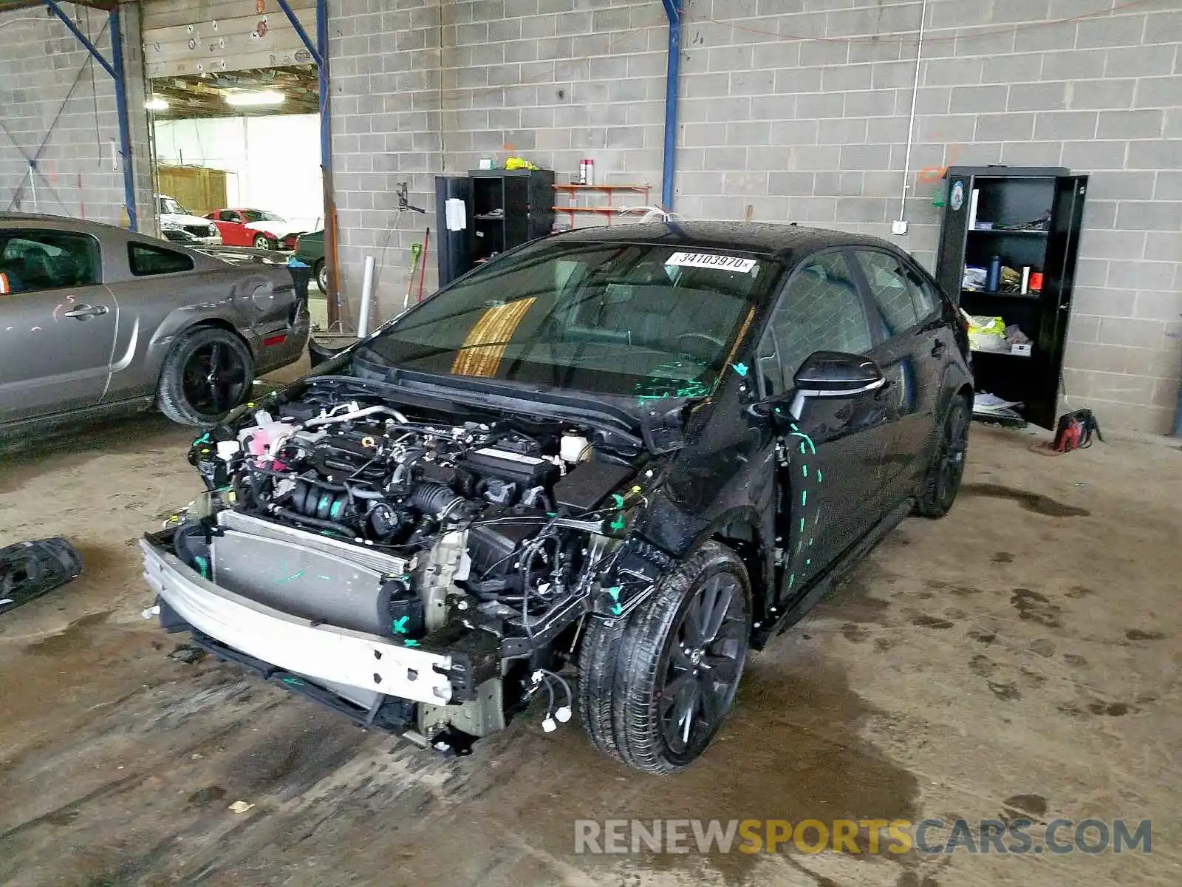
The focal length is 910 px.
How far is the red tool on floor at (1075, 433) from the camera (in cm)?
598.0
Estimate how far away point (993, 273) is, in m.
6.594
